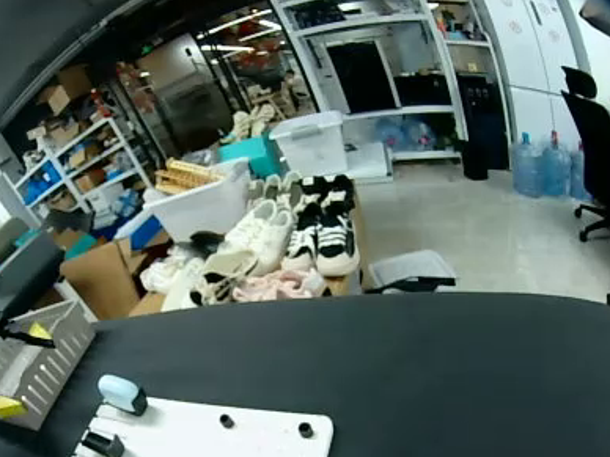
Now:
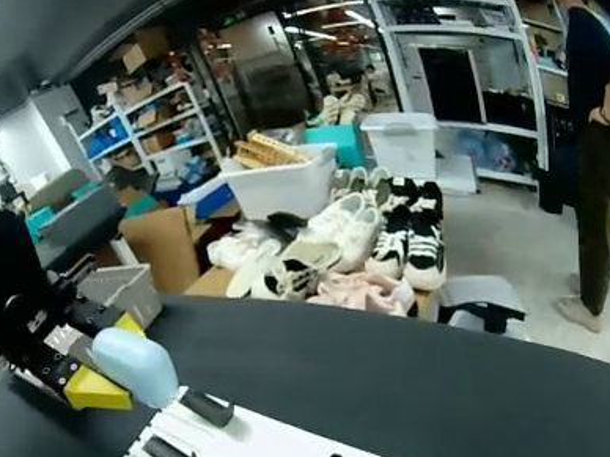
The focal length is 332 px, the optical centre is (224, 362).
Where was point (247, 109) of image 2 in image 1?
[171, 135]
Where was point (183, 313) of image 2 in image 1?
[113, 334]
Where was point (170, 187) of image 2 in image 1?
[106, 223]
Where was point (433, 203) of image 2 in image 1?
[342, 194]
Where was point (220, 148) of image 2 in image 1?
[150, 177]
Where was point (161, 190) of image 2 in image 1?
[98, 228]
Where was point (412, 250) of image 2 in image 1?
[322, 242]
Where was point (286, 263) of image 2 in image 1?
[206, 276]
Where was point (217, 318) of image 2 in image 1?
[142, 331]
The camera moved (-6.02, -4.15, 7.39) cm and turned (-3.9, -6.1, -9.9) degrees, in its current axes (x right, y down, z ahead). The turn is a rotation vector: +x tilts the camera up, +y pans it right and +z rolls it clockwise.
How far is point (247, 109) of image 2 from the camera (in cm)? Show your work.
Same point in image 1: (171, 135)
Lens distortion: too large to triangulate
Depth by eye ≈ 288.5 cm
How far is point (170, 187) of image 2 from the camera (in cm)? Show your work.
Same point in image 1: (106, 223)
Lens distortion: too large to triangulate
Depth by eye ≈ 329.5 cm
